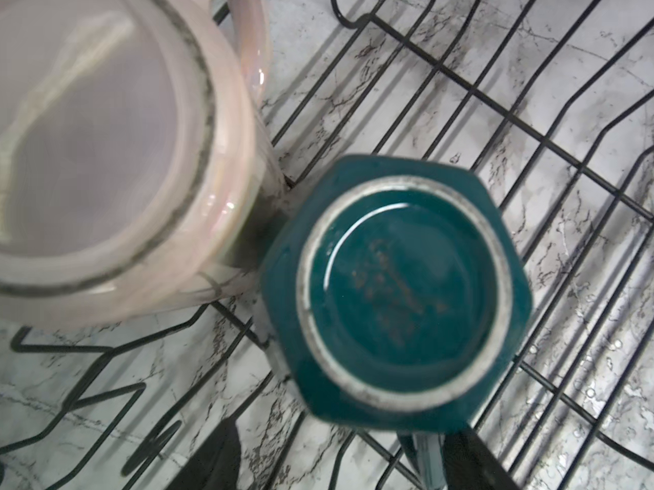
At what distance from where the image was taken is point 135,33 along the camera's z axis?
74mm

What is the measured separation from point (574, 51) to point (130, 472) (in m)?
0.36

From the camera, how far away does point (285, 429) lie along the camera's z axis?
0.647 ft

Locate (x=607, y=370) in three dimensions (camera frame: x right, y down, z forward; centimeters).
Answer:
(16.6, 6.9, 20.0)

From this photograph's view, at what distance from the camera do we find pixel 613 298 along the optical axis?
0.608ft

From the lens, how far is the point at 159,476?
0.07 metres

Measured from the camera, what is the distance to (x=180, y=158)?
74mm

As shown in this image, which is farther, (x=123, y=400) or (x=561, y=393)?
(x=123, y=400)

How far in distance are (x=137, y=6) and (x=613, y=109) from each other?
0.862 feet

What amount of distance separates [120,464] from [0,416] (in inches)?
2.94

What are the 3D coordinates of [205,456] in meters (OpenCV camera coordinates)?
(-0.028, 0.046, 0.081)

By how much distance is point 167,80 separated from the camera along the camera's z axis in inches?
2.91

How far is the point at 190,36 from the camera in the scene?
74 mm

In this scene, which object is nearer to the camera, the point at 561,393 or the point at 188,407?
the point at 561,393

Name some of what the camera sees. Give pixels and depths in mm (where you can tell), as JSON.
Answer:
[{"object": "dark teal faceted ceramic mug", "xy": [400, 290]}, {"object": "tall pale pink ceramic mug", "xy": [54, 125], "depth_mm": 73}]

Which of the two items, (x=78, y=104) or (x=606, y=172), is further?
(x=606, y=172)

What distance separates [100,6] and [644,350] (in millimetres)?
263

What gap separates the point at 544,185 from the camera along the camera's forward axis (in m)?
0.21
